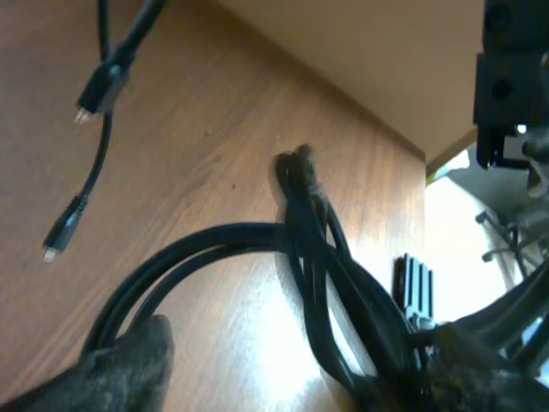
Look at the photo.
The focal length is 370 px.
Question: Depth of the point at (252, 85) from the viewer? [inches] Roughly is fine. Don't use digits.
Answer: twenty-six inches

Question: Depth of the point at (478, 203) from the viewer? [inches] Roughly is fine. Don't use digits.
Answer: one hundred ten inches

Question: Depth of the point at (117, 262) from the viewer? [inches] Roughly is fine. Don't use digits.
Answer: fifteen inches

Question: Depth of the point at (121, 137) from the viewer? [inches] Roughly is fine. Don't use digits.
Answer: eighteen inches

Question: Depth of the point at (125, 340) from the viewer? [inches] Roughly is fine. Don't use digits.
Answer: three inches

